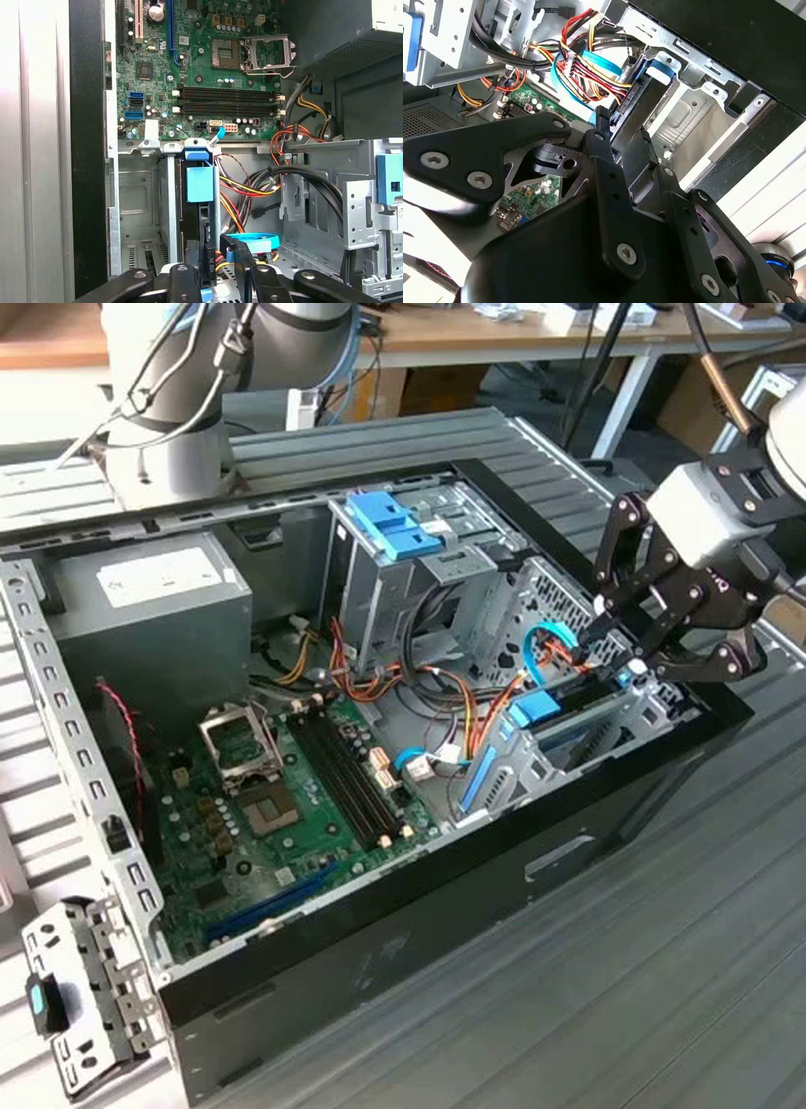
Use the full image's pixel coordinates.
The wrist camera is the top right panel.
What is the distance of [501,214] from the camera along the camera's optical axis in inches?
17.49

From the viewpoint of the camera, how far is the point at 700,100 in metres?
0.306

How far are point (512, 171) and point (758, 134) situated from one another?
13.7cm

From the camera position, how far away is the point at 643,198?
124mm

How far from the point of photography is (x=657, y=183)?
0.385ft

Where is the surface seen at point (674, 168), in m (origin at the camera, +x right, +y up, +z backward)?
(0.085, -0.022, -0.298)

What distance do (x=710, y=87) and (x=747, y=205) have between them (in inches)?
10.50

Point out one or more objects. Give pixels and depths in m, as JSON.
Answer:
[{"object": "motherboard", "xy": [525, 202], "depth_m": 0.430}]

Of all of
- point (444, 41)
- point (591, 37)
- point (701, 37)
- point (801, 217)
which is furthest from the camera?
point (801, 217)

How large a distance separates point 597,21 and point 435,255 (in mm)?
227

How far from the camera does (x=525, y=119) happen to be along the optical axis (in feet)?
0.339

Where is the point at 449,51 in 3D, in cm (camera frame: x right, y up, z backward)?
(-11.7, 7.5, -18.6)

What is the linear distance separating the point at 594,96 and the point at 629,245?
9.41 inches

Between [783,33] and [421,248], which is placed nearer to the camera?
[421,248]

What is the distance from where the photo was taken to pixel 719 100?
0.159m

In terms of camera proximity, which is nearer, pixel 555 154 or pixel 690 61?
pixel 555 154

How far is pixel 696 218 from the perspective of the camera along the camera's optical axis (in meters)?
0.096

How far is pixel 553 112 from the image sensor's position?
0.345 meters
